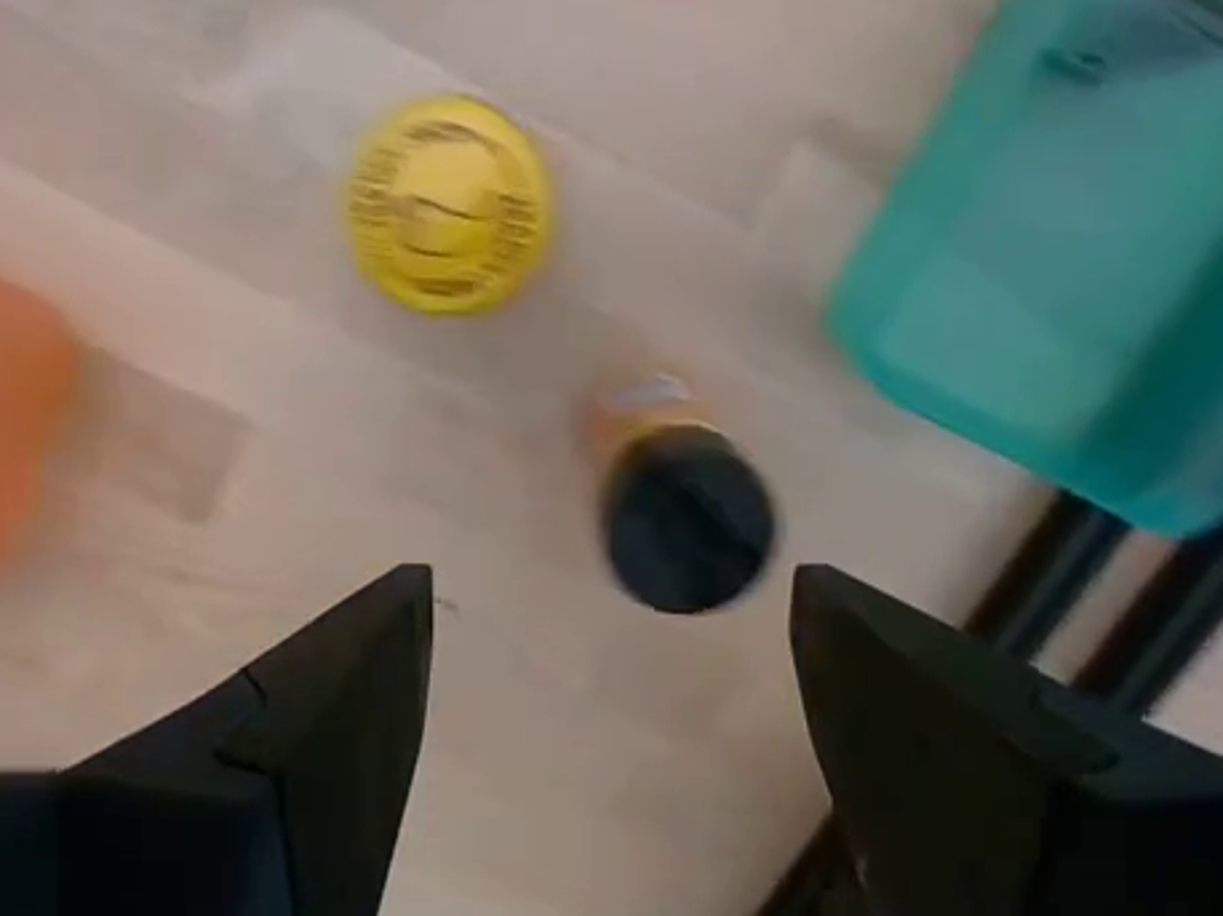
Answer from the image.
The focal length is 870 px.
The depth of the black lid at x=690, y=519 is 21.0 cm.
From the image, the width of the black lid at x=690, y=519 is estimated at 4.1 cm.
